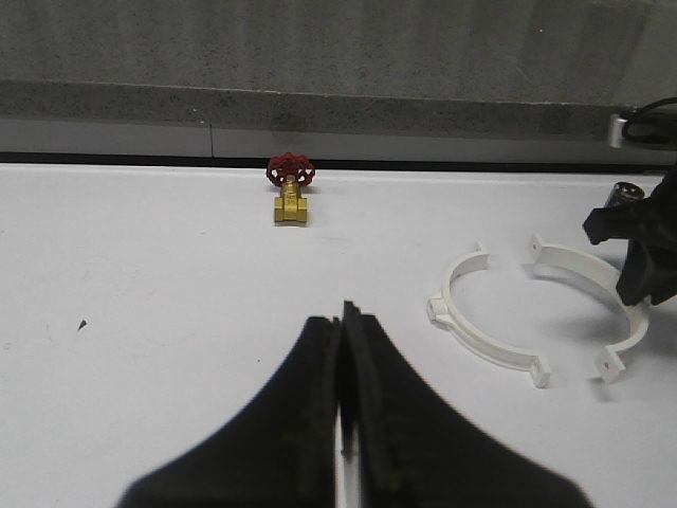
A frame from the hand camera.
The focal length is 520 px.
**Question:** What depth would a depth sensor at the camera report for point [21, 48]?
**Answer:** about 0.573 metres

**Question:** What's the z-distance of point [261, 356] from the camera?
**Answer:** about 0.401 metres

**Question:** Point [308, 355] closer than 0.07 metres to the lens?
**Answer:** no

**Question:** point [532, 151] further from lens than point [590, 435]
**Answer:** yes

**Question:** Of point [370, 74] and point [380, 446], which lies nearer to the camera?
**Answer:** point [380, 446]

